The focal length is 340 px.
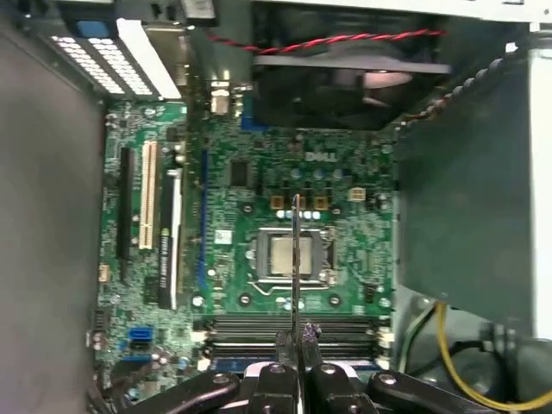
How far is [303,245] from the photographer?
282mm

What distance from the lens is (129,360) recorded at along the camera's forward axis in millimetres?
268

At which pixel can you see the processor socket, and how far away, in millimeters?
(272, 257), 284 millimeters

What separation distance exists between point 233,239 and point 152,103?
13.4 cm

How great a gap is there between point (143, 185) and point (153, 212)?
0.02 meters

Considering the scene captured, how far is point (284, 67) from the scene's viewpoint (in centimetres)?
15.1

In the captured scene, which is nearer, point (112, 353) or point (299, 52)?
point (299, 52)

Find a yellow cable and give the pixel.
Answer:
[448,363]

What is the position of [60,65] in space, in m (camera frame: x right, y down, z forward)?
(-0.139, -0.095, 0.220)

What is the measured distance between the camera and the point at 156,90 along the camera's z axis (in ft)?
0.87

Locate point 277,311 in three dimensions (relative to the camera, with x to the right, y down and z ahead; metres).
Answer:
(0.002, 0.084, 0.286)

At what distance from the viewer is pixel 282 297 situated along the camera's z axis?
0.939 feet

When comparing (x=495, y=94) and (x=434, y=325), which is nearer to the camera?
(x=495, y=94)

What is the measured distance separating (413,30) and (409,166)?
0.500ft

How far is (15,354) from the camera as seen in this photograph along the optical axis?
0.629ft

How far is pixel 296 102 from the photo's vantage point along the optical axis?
0.21 m

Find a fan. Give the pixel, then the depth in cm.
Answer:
(354, 78), 18.1 cm

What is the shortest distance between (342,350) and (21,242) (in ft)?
0.78

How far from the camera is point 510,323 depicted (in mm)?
168
